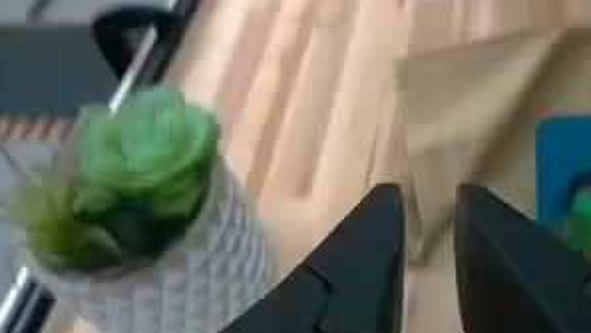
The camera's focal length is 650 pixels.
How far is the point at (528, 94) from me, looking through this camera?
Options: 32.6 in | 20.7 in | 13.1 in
20.7 in
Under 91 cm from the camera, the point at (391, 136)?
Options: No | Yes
Yes
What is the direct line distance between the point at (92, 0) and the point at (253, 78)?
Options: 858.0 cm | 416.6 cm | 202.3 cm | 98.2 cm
202.3 cm
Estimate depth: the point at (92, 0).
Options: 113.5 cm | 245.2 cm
245.2 cm
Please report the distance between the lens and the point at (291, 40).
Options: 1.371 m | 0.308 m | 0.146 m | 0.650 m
0.650 m
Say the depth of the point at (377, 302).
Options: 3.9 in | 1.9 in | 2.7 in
2.7 in
